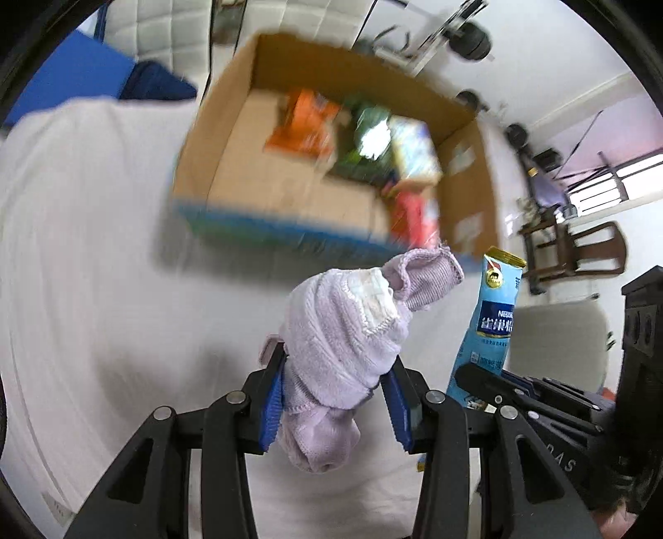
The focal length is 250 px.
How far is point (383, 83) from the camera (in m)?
0.269
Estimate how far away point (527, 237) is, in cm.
165.4
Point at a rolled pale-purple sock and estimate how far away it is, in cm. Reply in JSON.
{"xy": [348, 332], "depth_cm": 9.1}
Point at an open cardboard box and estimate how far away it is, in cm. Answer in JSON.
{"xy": [224, 166], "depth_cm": 25.1}
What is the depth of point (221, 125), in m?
0.225
